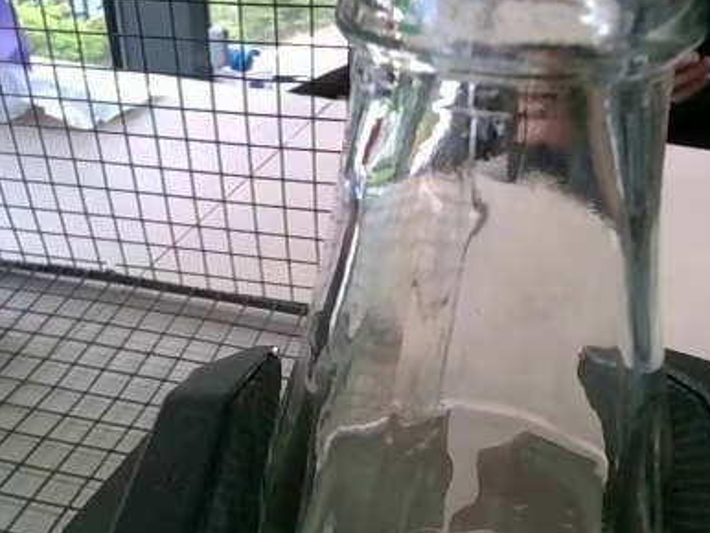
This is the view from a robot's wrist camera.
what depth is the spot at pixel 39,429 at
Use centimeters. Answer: The spot at pixel 39,429 sits about 25.1 centimeters away.
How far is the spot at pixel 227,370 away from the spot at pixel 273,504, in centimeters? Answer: About 1.6 centimeters.
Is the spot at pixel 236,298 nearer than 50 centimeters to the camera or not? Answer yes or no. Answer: yes
